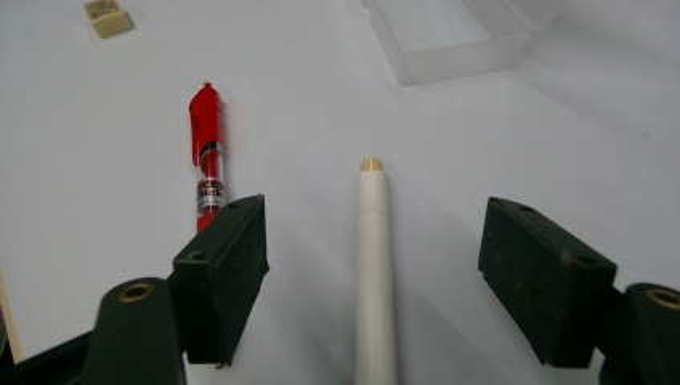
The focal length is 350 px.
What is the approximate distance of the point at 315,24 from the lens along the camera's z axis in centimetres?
23.9

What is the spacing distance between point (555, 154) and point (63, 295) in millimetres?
213

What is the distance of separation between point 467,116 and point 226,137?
12.3 cm

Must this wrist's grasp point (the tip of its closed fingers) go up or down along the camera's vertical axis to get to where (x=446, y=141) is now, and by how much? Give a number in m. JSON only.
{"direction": "up", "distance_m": 0.030}

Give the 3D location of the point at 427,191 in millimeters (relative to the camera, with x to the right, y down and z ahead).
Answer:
(37, 0, 149)

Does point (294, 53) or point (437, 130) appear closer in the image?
point (437, 130)

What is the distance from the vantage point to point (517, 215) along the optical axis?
8.3 cm

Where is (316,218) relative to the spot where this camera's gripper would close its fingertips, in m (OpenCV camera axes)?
(-0.018, 0.005, 0.033)

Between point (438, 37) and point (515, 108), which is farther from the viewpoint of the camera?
point (438, 37)

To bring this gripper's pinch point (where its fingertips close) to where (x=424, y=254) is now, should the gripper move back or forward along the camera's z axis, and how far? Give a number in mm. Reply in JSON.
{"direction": "forward", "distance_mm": 19}

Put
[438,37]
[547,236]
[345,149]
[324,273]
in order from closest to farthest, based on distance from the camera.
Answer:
[547,236] → [324,273] → [345,149] → [438,37]

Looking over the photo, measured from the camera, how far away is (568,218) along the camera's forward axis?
13.7 centimetres

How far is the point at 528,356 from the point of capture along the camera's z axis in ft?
0.357

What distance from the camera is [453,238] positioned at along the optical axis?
135 millimetres

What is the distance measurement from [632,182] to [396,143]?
9.9 cm

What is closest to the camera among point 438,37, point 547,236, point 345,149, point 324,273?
point 547,236

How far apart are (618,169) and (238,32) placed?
0.768ft

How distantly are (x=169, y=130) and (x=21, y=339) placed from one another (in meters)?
0.108

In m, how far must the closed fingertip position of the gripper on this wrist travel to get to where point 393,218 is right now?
0.033

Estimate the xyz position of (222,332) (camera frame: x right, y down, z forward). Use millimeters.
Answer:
(-23, 27, 67)

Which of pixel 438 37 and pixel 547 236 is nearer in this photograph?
pixel 547 236

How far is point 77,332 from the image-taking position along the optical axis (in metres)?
0.126

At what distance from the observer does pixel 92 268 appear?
141 mm

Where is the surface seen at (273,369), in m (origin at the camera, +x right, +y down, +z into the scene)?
(-0.022, 0.058, 0.113)

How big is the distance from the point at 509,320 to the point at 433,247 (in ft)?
0.113

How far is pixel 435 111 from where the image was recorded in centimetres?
17.9

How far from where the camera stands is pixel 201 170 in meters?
0.156
